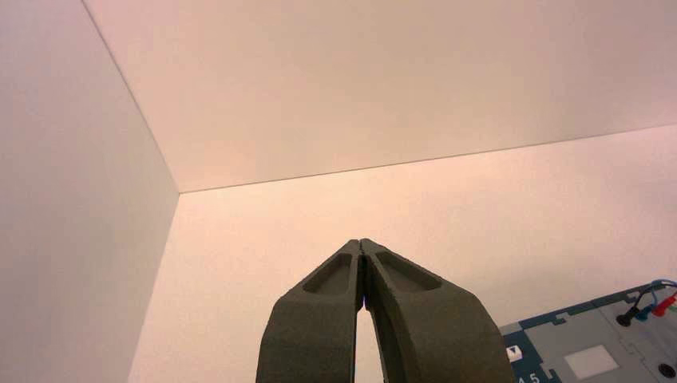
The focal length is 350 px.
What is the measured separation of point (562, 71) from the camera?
2.134 feet

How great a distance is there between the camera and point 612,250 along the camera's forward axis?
1.842 feet

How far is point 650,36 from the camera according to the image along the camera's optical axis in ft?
2.054

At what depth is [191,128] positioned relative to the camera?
0.626 metres

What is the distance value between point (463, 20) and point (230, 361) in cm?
63.4

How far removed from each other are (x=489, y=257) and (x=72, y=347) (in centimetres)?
58.7

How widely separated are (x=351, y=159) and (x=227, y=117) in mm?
258

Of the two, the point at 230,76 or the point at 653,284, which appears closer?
the point at 653,284

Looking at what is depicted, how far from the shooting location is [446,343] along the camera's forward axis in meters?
0.070

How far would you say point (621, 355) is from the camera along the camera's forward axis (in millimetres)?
375

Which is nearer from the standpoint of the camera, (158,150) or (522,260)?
(522,260)

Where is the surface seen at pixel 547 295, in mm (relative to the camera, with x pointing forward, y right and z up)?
(517, 316, -153)

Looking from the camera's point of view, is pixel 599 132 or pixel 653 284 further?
pixel 599 132

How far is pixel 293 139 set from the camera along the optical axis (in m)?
0.670

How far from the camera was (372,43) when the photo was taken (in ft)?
1.856

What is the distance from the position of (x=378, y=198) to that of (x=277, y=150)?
219 mm

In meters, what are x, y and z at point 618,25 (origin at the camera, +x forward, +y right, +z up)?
(0.604, 0.494, 0.298)

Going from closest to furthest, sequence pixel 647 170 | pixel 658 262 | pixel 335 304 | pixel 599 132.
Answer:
pixel 335 304, pixel 658 262, pixel 647 170, pixel 599 132

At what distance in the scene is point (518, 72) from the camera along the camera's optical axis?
2.092 ft

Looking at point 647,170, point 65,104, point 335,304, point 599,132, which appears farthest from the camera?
point 599,132

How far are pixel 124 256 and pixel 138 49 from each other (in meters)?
0.314

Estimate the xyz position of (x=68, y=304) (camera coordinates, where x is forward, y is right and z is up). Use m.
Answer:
(0.393, -0.309, -0.127)

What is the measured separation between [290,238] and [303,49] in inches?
12.73
